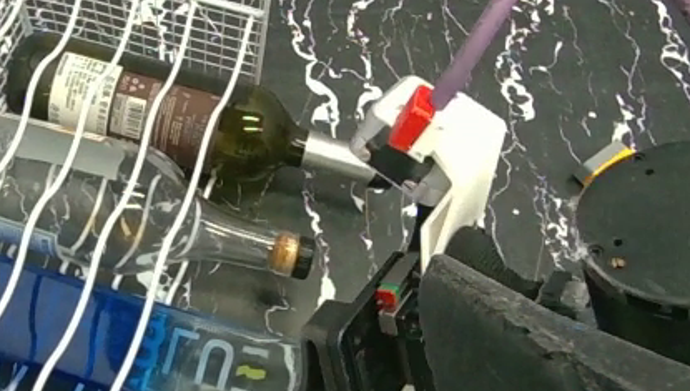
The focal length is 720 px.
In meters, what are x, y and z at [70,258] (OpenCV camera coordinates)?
(-0.185, 0.043, 0.464)

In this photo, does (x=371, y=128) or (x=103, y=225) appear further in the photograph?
(x=103, y=225)

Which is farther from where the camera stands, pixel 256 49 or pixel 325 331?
pixel 256 49

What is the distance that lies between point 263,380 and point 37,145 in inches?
8.77

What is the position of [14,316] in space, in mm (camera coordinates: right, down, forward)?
(-205, 76, 422)

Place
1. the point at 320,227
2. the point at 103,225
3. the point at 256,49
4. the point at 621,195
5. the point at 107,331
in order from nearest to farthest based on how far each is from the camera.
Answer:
the point at 621,195 < the point at 107,331 < the point at 103,225 < the point at 256,49 < the point at 320,227

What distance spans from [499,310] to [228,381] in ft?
1.299

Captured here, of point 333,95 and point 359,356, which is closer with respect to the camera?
point 359,356

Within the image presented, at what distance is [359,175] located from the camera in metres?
0.533

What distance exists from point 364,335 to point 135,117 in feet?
0.969

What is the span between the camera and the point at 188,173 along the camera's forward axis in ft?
1.735

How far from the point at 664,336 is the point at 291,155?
34.9 cm

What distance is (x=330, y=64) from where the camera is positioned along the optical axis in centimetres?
63.5

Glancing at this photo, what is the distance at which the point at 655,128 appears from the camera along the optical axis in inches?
26.17

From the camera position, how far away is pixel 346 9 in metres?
0.668

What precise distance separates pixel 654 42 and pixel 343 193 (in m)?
0.340

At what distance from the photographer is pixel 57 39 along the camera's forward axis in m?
0.508

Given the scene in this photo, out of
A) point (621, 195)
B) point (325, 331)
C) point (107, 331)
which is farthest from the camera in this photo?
point (107, 331)

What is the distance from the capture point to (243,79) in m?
0.546

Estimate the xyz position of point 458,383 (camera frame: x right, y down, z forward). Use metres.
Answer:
(0.019, 0.032, 0.130)

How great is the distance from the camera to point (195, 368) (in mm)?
454

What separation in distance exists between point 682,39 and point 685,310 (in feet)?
1.950

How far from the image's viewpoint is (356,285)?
546 mm
